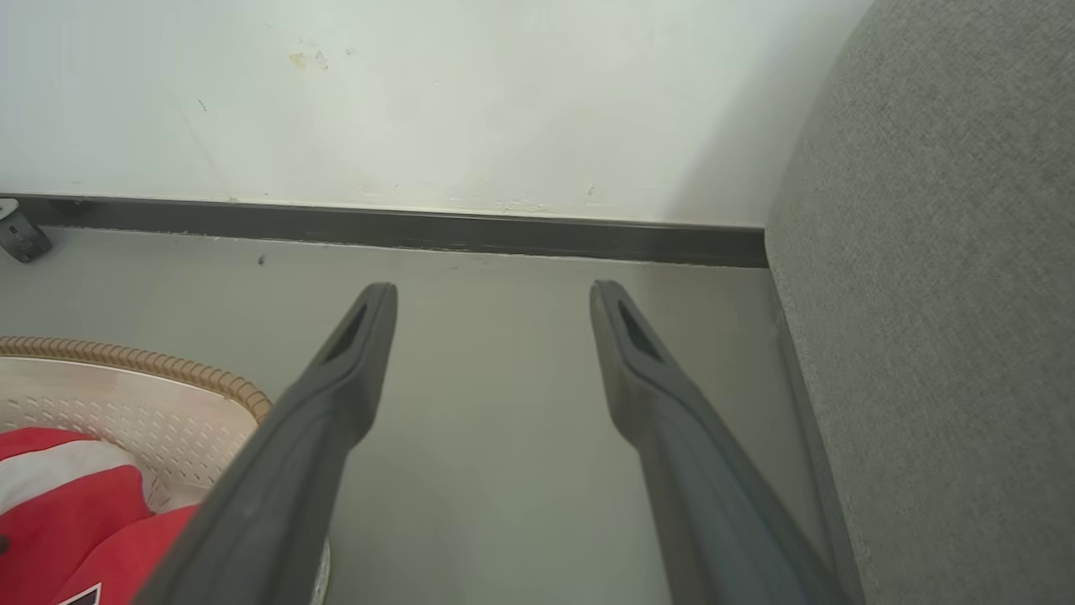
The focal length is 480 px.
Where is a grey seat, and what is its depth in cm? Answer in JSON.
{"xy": [957, 233], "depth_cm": 16.3}
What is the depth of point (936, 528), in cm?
15.8
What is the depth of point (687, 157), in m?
0.396
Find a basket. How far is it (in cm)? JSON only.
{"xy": [158, 403], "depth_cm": 28.3}
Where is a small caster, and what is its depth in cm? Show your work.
Position in the image: (20, 236)
Edges: (5, 218), (37, 257)
Size in pixels = sqrt((37 - 5)**2 + (257 - 218)**2) = 50 px
Physical size ~ 5.5 cm
Depth = focal length * physical size / size in pixels = 480 * 5.5 / 50 = 52.8 cm
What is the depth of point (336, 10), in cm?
35.9
